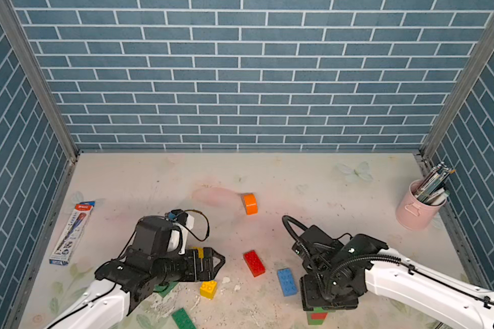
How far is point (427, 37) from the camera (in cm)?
97.2
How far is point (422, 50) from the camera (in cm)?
99.9
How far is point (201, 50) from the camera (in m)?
0.991
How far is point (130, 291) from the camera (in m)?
0.582
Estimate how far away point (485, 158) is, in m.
0.996
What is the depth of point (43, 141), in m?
1.100
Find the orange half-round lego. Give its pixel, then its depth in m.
(250, 205), 1.073 m
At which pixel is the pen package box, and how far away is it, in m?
(77, 219), 1.046 m
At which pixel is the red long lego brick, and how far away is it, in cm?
(254, 262), 96.2 cm
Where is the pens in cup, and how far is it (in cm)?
(432, 190), 98.6 cm
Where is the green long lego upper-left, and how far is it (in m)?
(164, 291), 0.920 m
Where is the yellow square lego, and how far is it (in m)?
(207, 290), 0.894 m
